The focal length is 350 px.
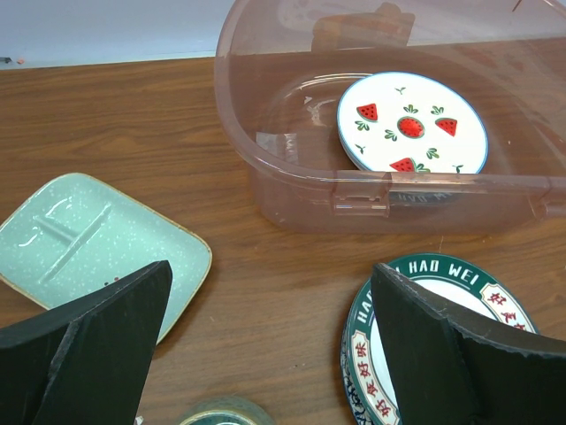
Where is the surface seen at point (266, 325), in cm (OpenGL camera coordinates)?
(-2.3, -11.5, -36.0)

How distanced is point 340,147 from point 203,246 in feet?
0.755

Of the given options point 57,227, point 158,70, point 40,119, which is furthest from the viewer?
point 158,70

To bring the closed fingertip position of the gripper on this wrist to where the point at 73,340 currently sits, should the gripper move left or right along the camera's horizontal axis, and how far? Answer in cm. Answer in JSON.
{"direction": "left", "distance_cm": 4.3}

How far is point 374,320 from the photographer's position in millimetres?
353

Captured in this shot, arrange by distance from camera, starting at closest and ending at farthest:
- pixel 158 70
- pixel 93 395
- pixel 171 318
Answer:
pixel 93 395, pixel 171 318, pixel 158 70

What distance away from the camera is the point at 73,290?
1.147ft

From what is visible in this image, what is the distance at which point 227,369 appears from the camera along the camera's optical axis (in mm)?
338

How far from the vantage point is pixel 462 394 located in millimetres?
73

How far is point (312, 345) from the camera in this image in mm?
354

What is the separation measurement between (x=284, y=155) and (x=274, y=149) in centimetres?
1.6

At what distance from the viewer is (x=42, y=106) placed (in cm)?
46.8

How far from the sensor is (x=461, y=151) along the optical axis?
460 millimetres

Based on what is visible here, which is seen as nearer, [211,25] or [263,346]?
[263,346]

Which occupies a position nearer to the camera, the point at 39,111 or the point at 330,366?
the point at 330,366

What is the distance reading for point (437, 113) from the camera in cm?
49.0

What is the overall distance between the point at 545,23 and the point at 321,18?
26.9 cm

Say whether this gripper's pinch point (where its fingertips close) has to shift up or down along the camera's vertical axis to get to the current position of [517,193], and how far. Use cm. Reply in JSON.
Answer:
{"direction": "up", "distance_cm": 4.2}

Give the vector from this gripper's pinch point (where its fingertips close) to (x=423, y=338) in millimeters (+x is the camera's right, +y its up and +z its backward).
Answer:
(45, -9, 55)

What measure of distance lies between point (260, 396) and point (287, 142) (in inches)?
12.13

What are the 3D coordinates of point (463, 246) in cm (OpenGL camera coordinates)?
(21.5, -3.8, -42.0)

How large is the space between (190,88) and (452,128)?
37.9 centimetres

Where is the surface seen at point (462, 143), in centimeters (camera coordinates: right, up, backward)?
(23.6, 9.7, -46.5)

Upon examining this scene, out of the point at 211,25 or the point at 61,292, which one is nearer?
the point at 61,292

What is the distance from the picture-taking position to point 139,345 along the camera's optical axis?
4.59 inches

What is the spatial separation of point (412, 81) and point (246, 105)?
0.840 feet

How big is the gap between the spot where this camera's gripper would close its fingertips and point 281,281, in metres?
0.240
